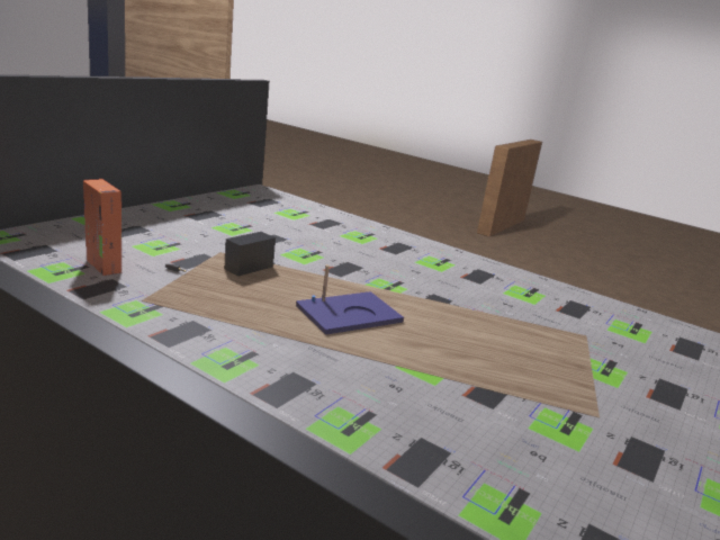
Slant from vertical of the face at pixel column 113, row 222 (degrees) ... 0
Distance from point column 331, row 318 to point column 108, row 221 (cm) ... 36.2
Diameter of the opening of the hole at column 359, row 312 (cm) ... 4.8
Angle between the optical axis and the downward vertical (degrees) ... 69
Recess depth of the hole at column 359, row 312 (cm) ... 0.4
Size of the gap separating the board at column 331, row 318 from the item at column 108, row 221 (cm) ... 27.8
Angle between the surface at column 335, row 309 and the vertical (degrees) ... 90
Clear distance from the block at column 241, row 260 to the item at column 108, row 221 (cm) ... 15.7
